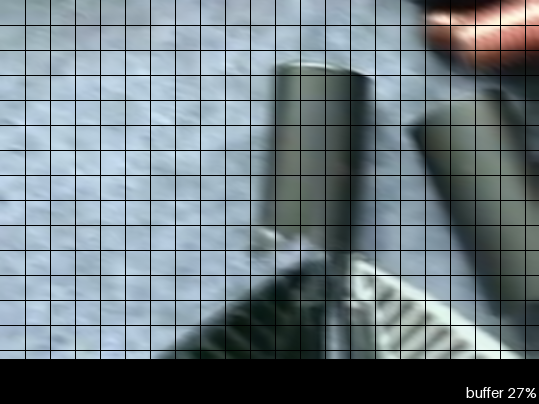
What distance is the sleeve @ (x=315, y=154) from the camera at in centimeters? 13.2 cm
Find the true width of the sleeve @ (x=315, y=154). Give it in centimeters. 1.7 cm
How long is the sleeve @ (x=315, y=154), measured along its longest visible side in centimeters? 2.9 cm
